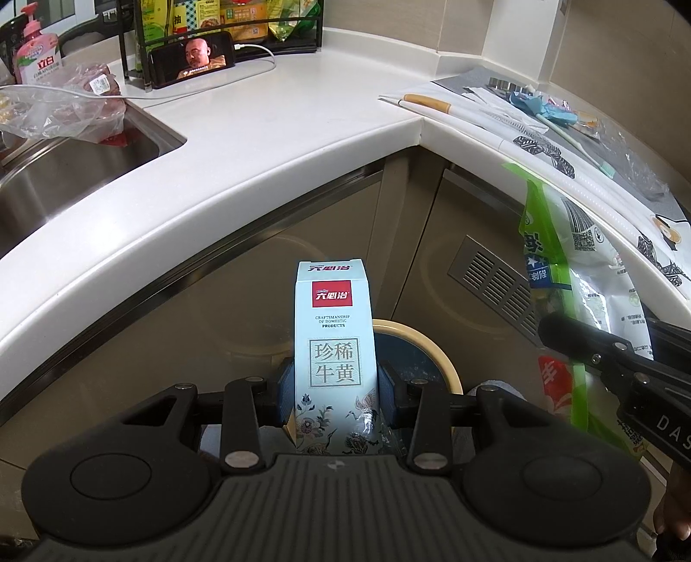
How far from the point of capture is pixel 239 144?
267mm

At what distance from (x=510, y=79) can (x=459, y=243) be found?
0.459m

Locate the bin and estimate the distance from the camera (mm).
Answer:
(433,349), 532 mm

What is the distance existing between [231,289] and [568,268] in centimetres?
27.8

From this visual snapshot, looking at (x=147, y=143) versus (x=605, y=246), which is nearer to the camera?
(x=605, y=246)

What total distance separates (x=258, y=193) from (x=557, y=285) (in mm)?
216

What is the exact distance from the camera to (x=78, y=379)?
20.2 centimetres

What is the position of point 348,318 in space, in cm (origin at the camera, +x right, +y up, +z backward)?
(0.4, -1.5, -16.1)

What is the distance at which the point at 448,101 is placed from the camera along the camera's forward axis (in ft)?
1.155

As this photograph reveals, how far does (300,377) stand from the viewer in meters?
0.146

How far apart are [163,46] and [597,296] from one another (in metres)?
0.646

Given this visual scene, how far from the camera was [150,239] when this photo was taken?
0.188 meters

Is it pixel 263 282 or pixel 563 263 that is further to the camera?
pixel 263 282

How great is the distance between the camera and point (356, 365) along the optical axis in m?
0.150

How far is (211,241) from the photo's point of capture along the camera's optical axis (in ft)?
0.764

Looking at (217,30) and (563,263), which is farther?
(217,30)

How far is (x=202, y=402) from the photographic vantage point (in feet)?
0.302

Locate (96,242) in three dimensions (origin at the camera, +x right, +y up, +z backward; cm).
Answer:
(-17.2, 3.3, -17.9)

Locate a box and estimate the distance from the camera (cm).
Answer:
[335, 342], 15.5 cm
